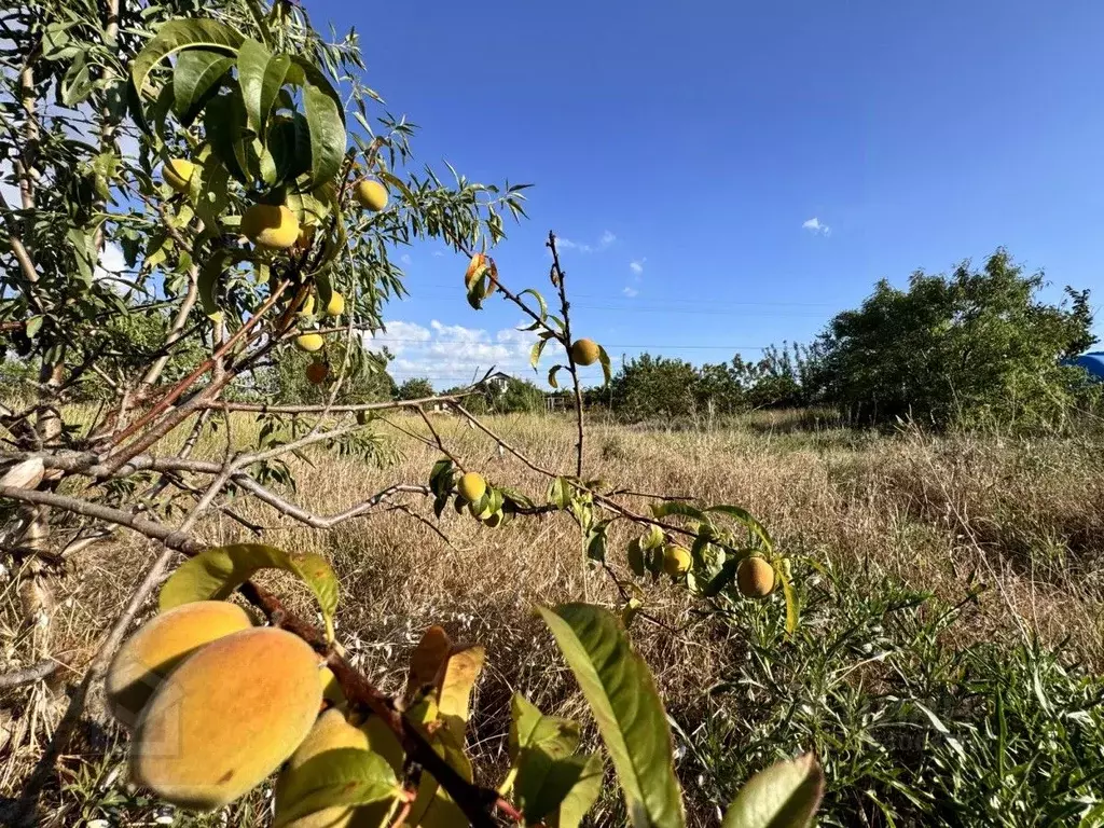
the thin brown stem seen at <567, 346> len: 40.7 cm
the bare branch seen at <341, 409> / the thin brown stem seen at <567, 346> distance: 37.3 cm
